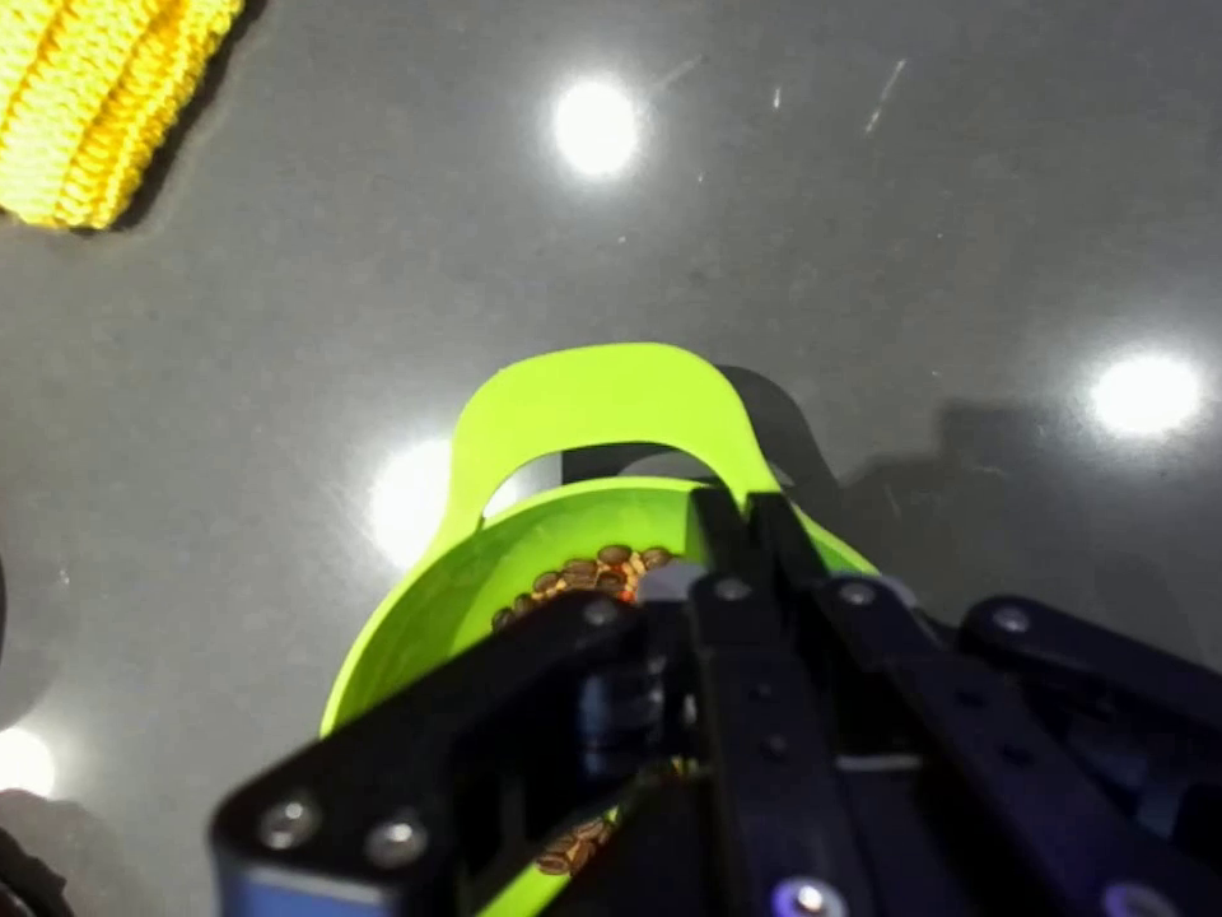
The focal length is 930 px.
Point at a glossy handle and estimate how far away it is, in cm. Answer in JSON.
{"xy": [612, 392], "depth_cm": 26.9}
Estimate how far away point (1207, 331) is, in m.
0.33
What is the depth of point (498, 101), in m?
0.37
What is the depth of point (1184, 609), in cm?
32.8
